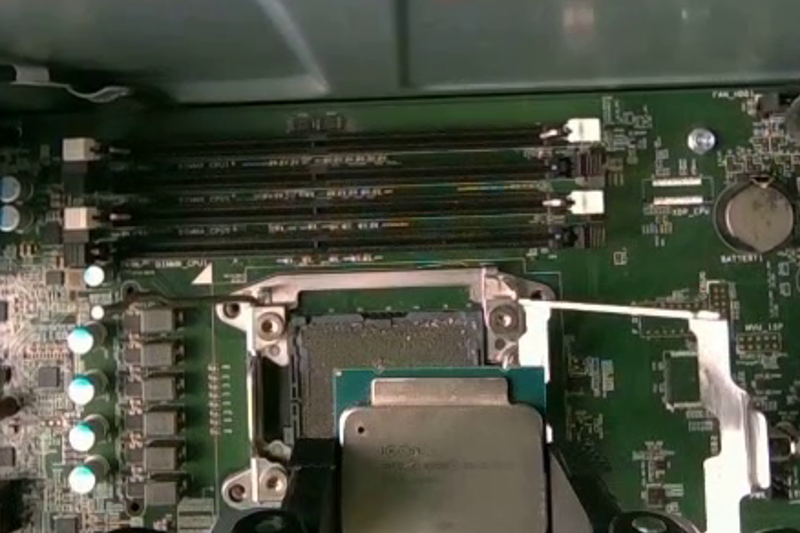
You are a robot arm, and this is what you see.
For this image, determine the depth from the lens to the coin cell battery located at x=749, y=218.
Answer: About 21.4 centimetres.
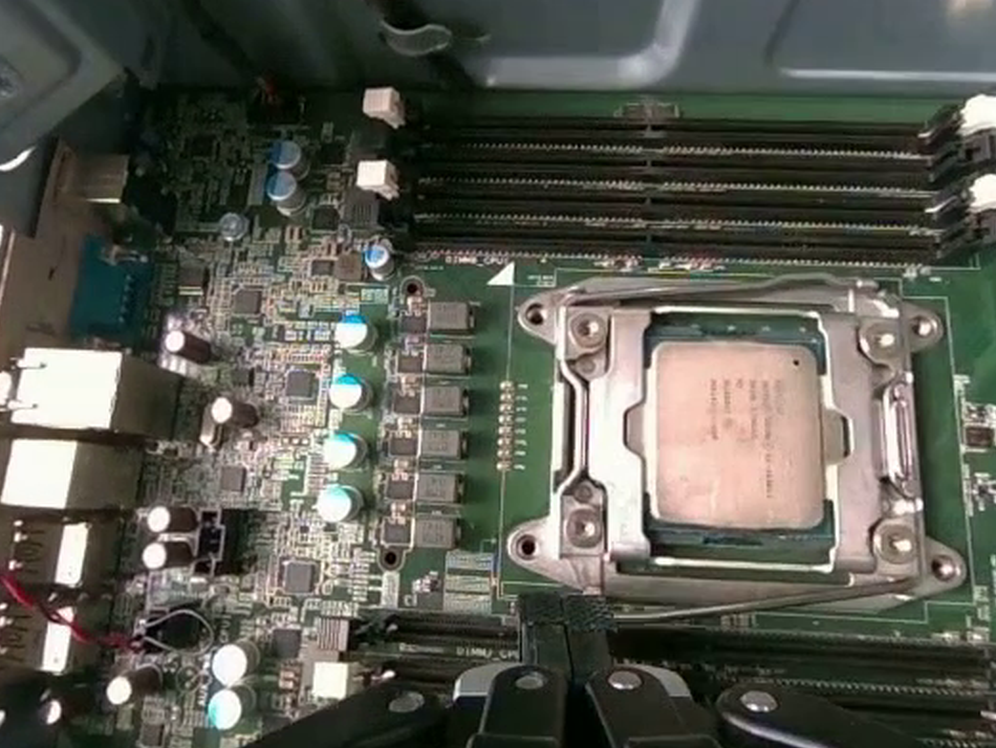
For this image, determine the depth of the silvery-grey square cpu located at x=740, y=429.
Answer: About 17.2 centimetres.
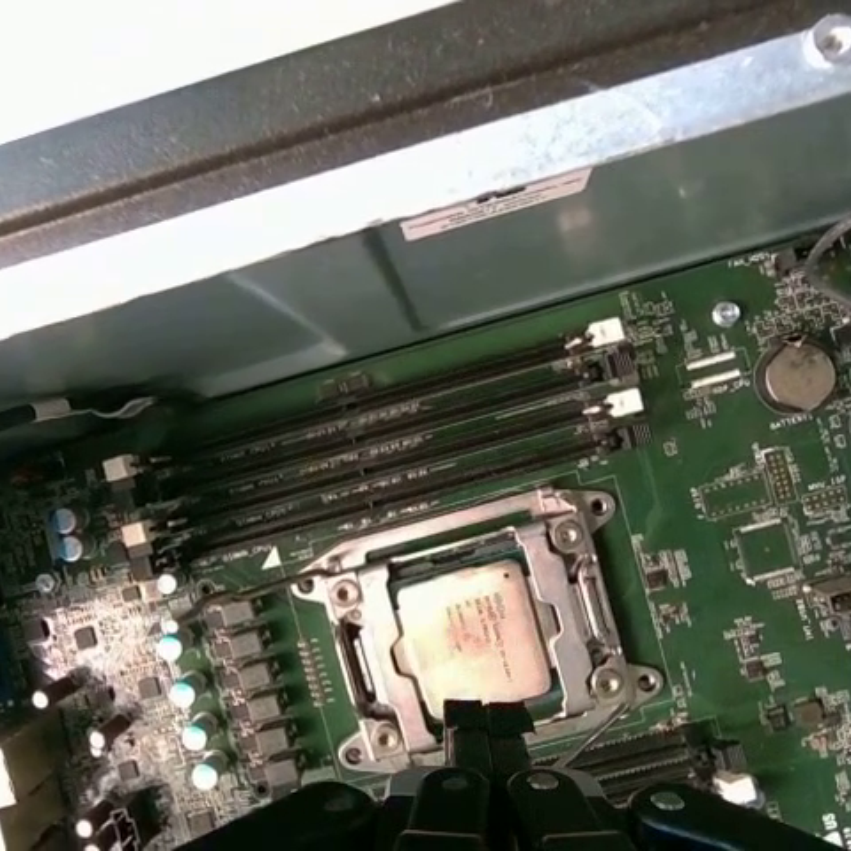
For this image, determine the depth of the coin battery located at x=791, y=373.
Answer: About 20.5 centimetres.
